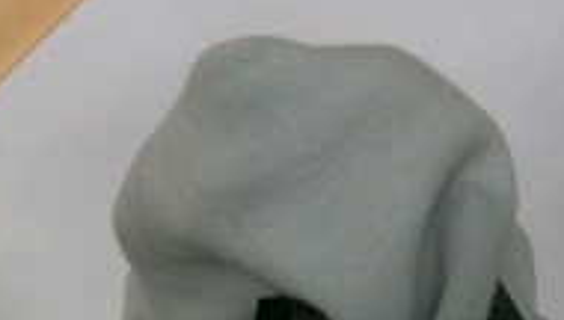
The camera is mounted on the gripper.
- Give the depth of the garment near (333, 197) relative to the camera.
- 0.078 m
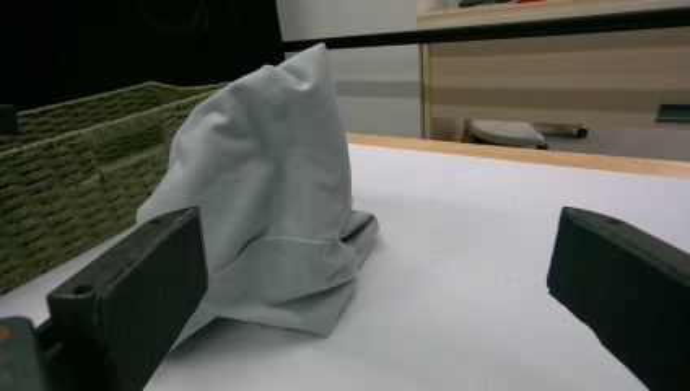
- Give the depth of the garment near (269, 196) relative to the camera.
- 0.241 m
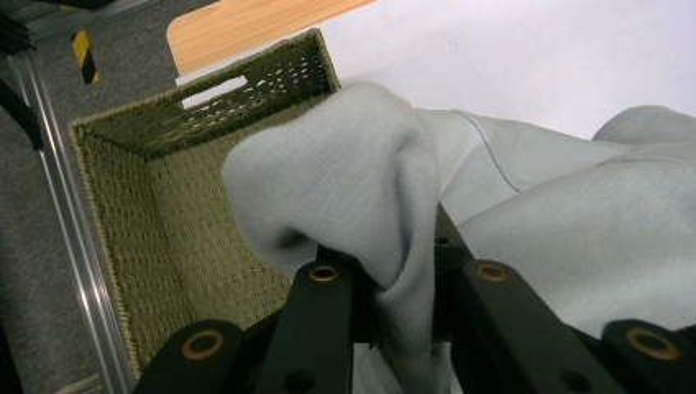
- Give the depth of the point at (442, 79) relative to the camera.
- 0.443 m
